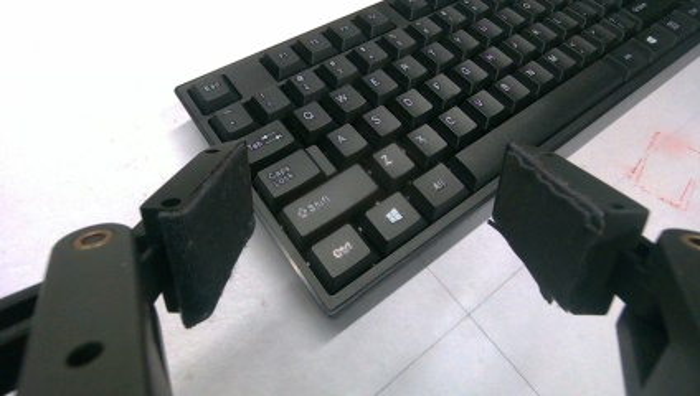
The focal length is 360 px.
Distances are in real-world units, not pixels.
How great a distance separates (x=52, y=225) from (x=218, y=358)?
93 millimetres

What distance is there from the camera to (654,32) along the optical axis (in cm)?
20.1

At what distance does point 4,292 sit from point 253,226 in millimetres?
102

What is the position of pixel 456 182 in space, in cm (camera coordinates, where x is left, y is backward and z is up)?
(-4.3, -14.4, 0.6)

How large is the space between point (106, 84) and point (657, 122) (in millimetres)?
295

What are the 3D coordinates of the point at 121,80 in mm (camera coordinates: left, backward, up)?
(122, -190, 63)

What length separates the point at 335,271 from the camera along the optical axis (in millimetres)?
123

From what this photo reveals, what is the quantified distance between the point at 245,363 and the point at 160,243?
0.216ft

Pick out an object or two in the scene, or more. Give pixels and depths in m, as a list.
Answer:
- keyboard [388, 124]: 0.155 m

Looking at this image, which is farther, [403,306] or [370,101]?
[370,101]

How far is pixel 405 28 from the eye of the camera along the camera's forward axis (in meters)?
0.193

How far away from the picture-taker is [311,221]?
0.431ft

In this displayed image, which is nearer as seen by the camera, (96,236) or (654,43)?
(96,236)

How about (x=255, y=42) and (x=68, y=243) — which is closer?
(x=68, y=243)

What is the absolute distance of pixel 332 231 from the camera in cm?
13.5

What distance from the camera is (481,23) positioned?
19.4 cm

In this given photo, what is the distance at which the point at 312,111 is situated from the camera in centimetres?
15.7

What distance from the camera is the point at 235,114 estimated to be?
0.155m
